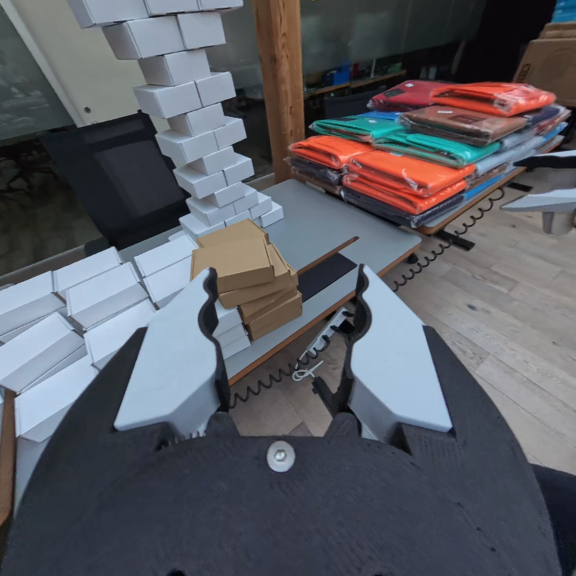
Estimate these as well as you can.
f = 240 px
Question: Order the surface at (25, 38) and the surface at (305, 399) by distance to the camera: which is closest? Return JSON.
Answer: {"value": "surface at (305, 399)"}

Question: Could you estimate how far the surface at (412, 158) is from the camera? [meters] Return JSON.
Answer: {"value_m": 0.89}

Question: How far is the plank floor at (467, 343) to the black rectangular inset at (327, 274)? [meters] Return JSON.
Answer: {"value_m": 1.10}

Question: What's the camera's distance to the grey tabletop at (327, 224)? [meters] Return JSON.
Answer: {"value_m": 0.98}

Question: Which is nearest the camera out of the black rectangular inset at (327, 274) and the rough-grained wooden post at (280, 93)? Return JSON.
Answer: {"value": "black rectangular inset"}

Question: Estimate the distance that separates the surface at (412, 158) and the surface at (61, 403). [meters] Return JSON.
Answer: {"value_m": 1.25}

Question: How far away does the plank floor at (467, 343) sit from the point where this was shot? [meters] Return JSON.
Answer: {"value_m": 1.35}

